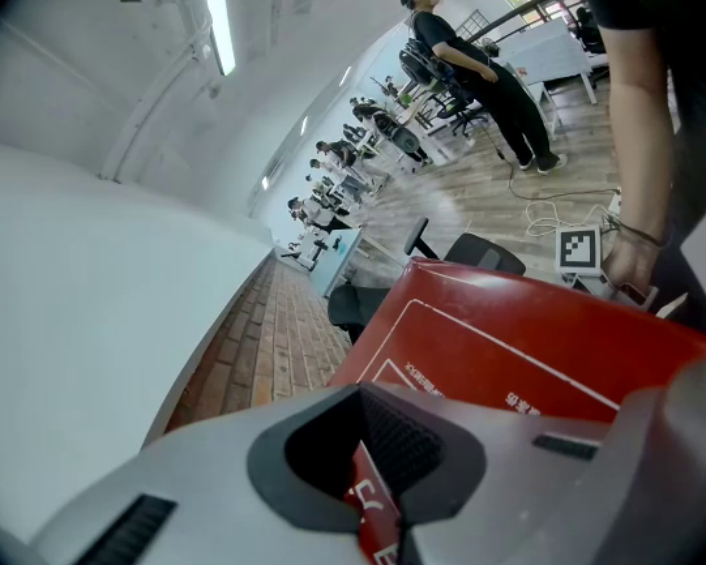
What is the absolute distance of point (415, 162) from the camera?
3.115 m

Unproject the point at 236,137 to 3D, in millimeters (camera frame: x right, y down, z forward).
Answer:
(-1811, -2267, 2386)

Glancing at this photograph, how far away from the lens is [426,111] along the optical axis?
2.989 m

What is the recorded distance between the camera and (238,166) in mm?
2641

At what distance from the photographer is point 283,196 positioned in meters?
3.662

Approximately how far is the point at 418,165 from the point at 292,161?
7.735ft

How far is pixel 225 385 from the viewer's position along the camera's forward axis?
382 millimetres

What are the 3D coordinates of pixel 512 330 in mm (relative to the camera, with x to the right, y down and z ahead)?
(72, 22, 72)

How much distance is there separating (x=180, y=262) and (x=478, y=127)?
3.819 meters

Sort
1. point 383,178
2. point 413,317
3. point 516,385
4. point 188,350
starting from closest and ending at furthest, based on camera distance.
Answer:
point 516,385 → point 413,317 → point 188,350 → point 383,178

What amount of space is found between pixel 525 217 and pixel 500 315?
196.0 cm

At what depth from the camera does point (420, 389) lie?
0.093 m

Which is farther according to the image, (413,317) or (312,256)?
(312,256)

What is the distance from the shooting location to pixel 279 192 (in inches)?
140.57

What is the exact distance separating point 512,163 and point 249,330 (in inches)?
107.52

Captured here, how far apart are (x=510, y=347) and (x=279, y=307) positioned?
1141 millimetres

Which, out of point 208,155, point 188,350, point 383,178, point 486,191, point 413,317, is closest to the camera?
point 413,317

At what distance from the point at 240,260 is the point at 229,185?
8.835ft

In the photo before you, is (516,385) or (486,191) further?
(486,191)

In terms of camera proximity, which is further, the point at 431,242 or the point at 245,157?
the point at 245,157

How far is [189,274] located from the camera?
19.60 inches

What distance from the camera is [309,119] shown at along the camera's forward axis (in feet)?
10.071

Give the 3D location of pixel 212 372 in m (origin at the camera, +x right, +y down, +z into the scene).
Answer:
(-0.345, 0.218, 0.390)
